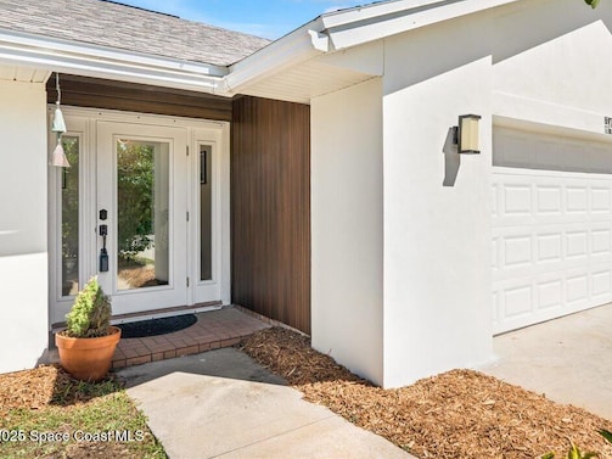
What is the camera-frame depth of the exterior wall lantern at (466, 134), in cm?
452.3
